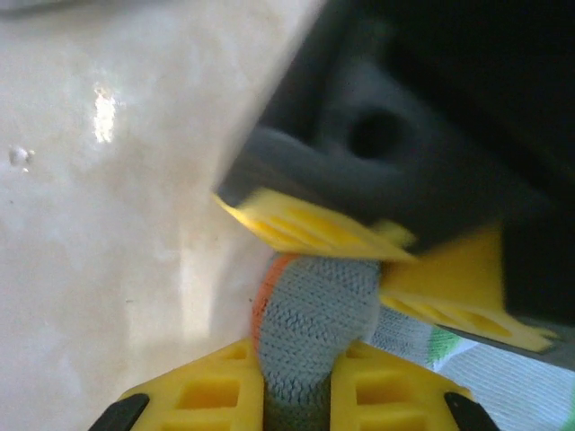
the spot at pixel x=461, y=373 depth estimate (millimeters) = 138
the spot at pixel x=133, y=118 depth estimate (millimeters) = 91
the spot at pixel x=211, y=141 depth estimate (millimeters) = 101
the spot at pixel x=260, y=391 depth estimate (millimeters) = 65
